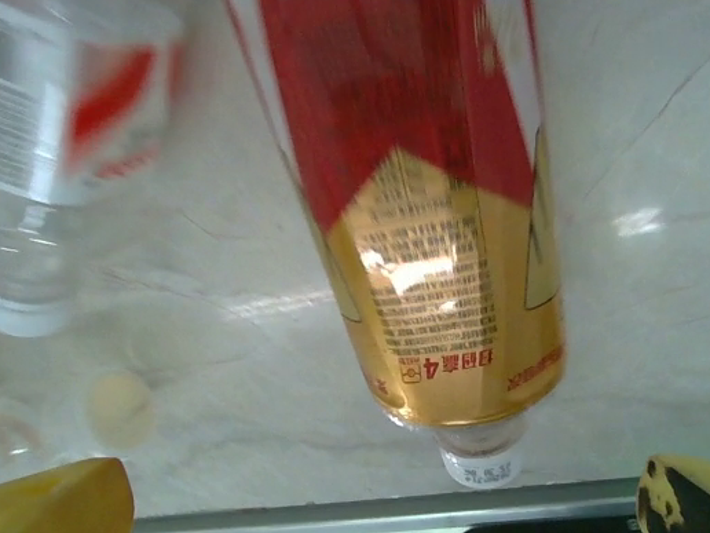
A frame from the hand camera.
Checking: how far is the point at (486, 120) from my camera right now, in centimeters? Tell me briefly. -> The camera is 11.2 centimetres from the point at (486, 120).
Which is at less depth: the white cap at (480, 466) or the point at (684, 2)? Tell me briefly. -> The point at (684, 2).
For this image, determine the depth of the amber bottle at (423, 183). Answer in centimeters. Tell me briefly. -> About 11.7 centimetres from the camera.
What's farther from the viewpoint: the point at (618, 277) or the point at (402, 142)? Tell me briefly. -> The point at (618, 277).
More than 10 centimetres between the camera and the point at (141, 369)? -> Yes
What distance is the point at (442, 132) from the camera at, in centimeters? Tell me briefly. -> Around 11.2 centimetres.
